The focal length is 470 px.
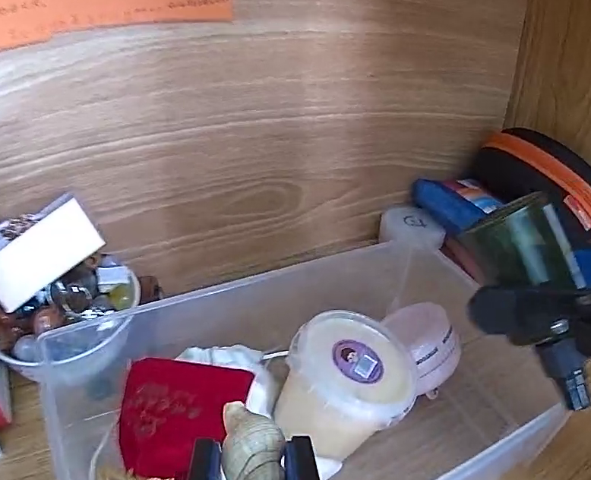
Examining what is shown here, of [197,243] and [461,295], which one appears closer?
[461,295]

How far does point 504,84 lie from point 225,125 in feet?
1.018

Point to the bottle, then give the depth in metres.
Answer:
(523, 247), 0.159 metres

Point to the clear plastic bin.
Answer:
(477,478)

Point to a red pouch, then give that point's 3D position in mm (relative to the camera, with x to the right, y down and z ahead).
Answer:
(181, 410), at (-53, 78, 202)

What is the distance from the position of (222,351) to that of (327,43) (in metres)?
0.246

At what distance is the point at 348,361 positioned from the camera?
0.223m

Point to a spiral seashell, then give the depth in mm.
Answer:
[254,463], 107 mm

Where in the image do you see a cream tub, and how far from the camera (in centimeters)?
(348, 383), 21.1 centimeters

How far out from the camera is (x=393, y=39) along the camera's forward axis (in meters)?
0.368

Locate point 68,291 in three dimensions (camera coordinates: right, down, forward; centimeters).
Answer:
(-13.6, 2.7, 25.7)

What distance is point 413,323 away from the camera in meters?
0.274

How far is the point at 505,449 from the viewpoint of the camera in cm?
18.1

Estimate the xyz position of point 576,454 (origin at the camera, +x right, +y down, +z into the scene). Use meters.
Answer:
(0.202, 0.137, 0.259)

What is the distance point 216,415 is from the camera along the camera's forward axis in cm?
20.1

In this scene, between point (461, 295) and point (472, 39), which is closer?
point (461, 295)

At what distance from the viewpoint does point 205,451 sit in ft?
0.327

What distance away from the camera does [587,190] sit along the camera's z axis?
353 mm

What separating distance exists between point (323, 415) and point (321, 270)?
0.347 feet

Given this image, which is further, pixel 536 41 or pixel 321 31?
pixel 536 41

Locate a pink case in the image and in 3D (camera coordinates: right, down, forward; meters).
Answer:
(431,342), at (0.079, 0.056, 0.256)

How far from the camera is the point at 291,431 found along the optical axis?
0.717ft

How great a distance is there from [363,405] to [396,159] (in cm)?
28.7
